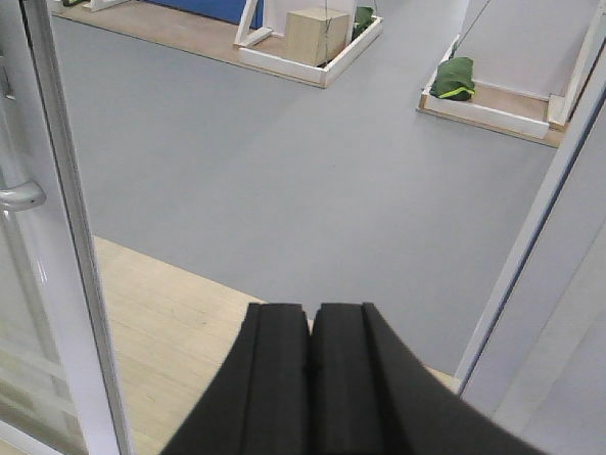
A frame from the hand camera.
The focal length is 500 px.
Seen from the camera, of pixel (372, 35) and pixel (152, 446) the further one is pixel (372, 35).
The distance between the lens and pixel (366, 64) is 308 centimeters.
The distance from the camera to pixel (511, 185) is 216 centimeters.
Measured point to point, pixel (372, 35) and pixel (152, 446) are 297 centimeters apart.
In the depth comparison of pixel (274, 314) and pixel (340, 63), the closer one is pixel (274, 314).
In this image, the depth of pixel (490, 184) is roughly 215 centimeters.
distance from pixel (490, 184) to pixel (366, 64) is roughly 131 centimeters
distance from pixel (511, 185) to pixel (274, 314) is roughly 225 centimeters
